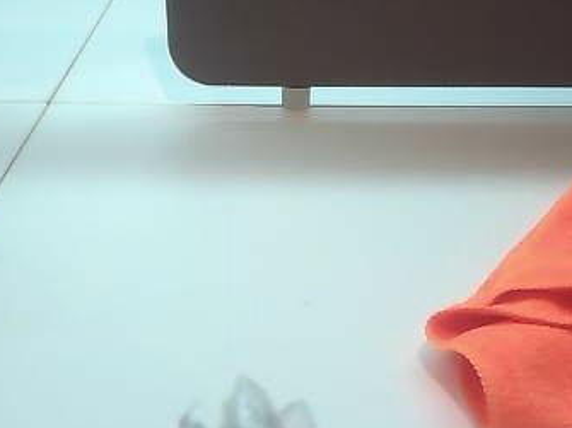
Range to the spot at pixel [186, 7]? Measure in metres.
0.580 m
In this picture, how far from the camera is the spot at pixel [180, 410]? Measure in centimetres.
34.0 cm
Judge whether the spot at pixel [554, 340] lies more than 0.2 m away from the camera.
Yep
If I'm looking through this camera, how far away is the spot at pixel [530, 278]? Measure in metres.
0.383 m
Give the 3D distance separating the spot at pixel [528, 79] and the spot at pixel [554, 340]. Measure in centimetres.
33.4 cm
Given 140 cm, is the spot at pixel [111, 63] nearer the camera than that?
Yep
